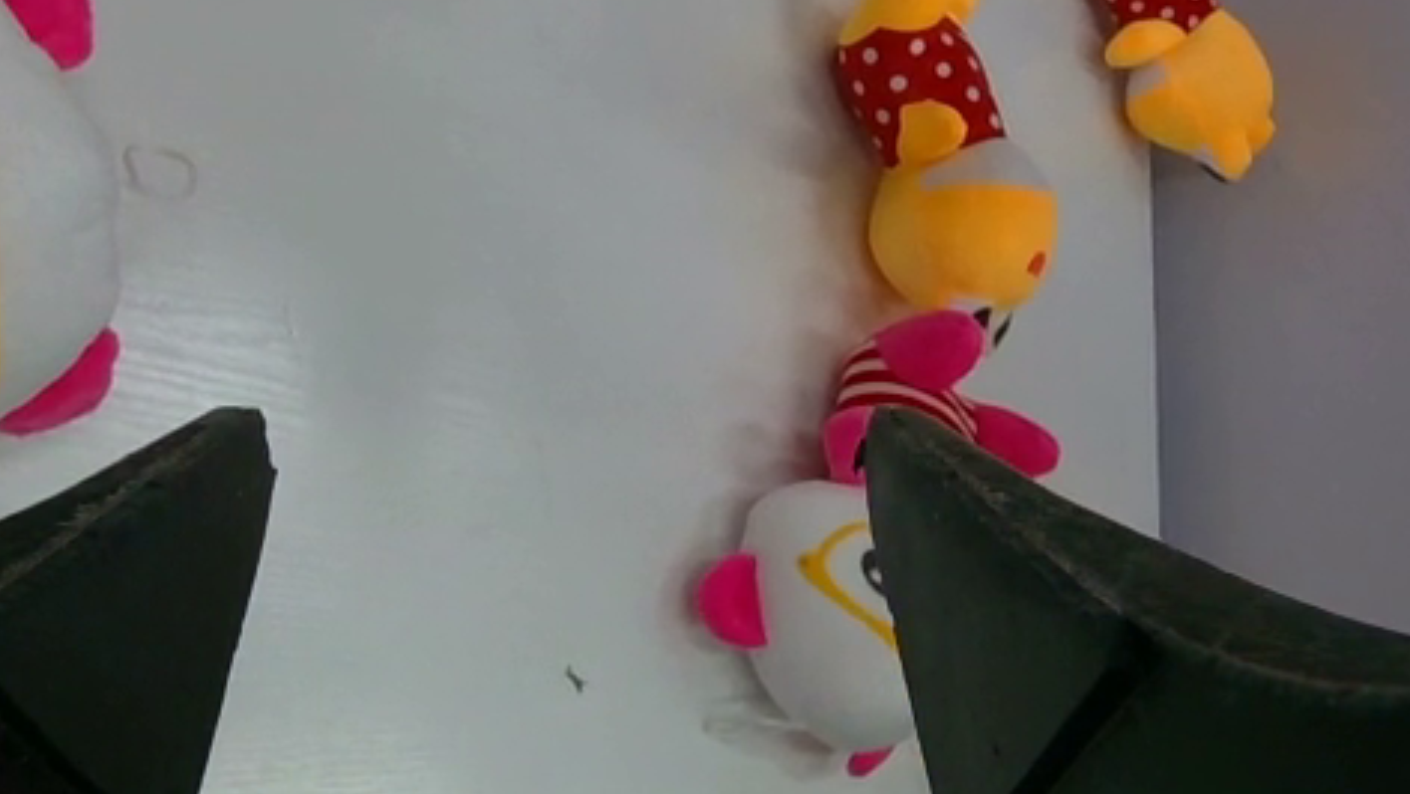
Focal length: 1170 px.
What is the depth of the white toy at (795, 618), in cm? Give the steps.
Actual span ~ 10.4 cm
Edge pixels: (769, 495), (822, 740)
Apparent span = sqrt((822 - 769)**2 + (740 - 495)**2) = 251 px
Distance from the camera = focal length * actual span / apparent span = 1170 * 10.4 / 251 = 48.5 cm
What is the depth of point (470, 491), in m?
0.434
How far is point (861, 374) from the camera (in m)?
0.559
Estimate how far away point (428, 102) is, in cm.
44.2
